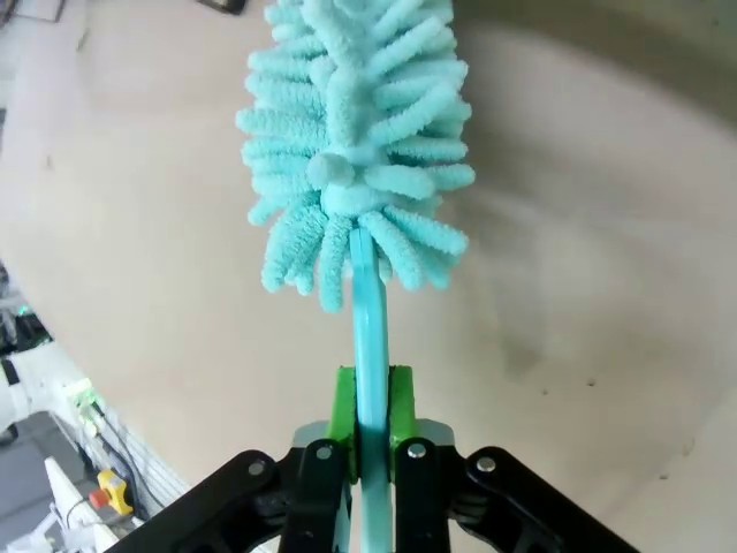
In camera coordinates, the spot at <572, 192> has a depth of 18 cm.
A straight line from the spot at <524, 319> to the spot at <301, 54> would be 16 cm long.
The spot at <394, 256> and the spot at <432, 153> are 3 cm apart.
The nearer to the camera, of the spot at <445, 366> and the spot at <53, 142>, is the spot at <445, 366>.
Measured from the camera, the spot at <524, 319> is 21 cm away.
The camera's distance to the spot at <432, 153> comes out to 11 cm.
